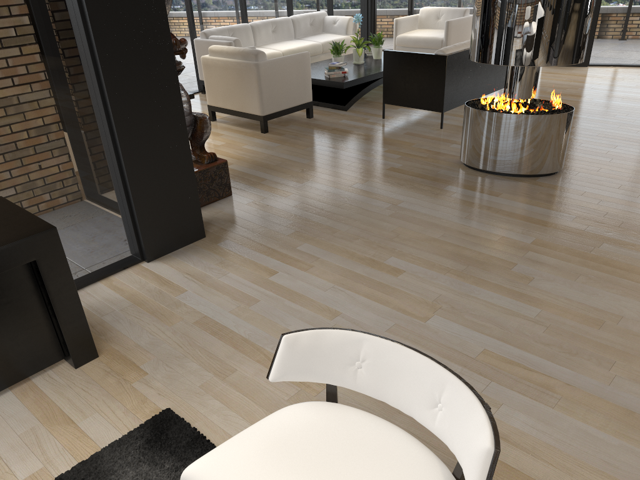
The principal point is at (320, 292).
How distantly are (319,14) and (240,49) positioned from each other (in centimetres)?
369

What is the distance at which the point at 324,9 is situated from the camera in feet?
31.3

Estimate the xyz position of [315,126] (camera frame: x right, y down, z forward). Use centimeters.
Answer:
(-5, -192, 636)

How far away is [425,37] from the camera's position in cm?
845

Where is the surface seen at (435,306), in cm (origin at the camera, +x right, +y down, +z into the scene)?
(65, 8, 311)

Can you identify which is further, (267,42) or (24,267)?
(267,42)

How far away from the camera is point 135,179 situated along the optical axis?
3433 mm

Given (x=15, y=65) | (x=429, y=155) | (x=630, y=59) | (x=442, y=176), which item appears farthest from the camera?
(x=630, y=59)

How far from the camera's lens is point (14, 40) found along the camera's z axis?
110 inches

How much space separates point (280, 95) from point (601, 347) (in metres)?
4.63

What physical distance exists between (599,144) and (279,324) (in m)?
4.08

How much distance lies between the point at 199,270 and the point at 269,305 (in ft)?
2.18

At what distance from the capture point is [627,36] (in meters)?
8.20

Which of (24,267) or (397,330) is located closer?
(24,267)

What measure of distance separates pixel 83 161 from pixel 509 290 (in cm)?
261

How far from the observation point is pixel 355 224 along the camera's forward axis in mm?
4069

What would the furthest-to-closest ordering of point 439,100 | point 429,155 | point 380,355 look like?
point 439,100
point 429,155
point 380,355

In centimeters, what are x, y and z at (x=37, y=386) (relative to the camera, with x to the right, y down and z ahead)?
(-137, 45, 268)

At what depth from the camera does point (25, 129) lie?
9.74 ft

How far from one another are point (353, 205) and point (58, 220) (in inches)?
84.4

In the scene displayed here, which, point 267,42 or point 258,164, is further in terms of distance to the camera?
point 267,42

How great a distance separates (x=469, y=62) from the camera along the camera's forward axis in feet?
19.7

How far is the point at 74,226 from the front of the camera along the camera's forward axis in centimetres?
335
